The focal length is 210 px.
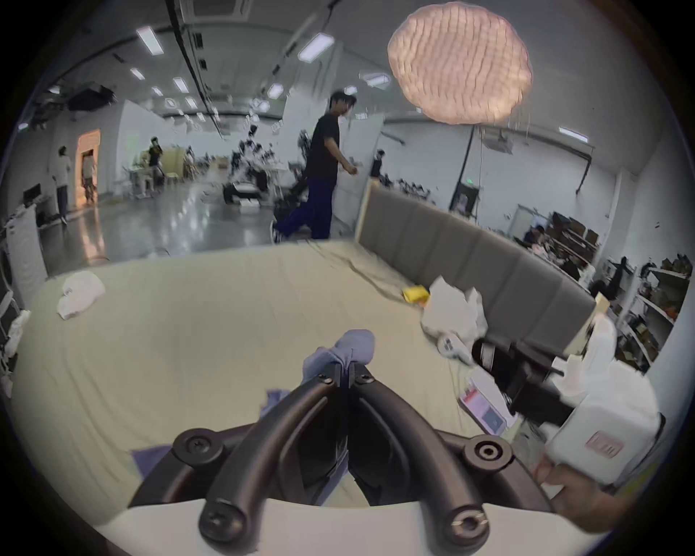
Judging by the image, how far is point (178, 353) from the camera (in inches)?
13.64

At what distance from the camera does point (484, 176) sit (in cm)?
484.0

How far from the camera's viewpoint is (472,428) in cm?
33.8

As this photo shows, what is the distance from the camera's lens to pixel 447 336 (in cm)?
55.3

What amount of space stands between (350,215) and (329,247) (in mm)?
2116

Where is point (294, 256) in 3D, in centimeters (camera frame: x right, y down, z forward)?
(-23.7, -9.6, 87.7)

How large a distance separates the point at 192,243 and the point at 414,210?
2.155 metres

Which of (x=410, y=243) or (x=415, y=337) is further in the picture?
(x=410, y=243)

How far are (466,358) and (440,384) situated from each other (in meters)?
0.135

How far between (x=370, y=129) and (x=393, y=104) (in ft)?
17.971

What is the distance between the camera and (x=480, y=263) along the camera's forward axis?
0.609 metres

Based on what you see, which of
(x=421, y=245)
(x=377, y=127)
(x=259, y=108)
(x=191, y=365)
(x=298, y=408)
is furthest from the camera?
(x=259, y=108)

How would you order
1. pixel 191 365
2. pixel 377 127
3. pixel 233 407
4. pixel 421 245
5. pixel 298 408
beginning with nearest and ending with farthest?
pixel 298 408 → pixel 233 407 → pixel 191 365 → pixel 421 245 → pixel 377 127

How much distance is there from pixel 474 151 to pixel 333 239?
584.1 centimetres

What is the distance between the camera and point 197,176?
4.346 m

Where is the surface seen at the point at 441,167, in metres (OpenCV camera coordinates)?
(2.837, -3.399, 5.263)

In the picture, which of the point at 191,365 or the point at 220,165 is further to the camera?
the point at 220,165

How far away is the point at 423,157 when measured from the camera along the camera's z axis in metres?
5.736

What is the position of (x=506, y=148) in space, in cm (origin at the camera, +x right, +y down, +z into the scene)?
(426.8, -352.5, 368.4)

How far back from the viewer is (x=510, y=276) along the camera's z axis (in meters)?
0.523

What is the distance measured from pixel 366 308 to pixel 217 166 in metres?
6.357

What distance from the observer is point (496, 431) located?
0.322 m

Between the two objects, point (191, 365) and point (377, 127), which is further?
point (377, 127)
